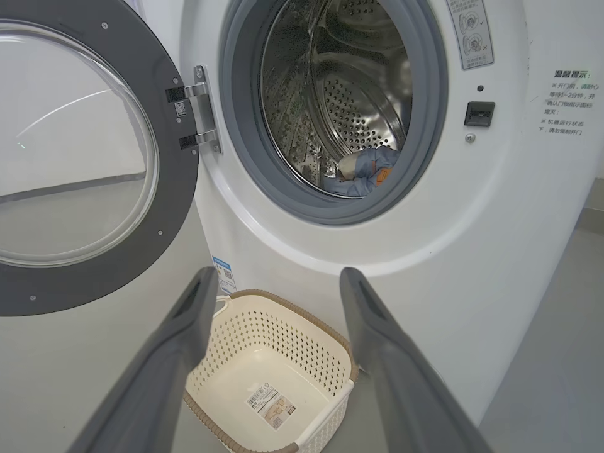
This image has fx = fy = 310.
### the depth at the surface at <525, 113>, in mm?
~245 millimeters

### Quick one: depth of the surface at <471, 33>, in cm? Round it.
~25 centimeters

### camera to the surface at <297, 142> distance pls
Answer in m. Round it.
~0.58 meters

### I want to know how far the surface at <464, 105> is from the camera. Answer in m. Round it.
~0.28 meters

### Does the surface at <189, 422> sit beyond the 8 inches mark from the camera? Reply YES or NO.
YES

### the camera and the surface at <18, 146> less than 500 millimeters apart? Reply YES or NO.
YES

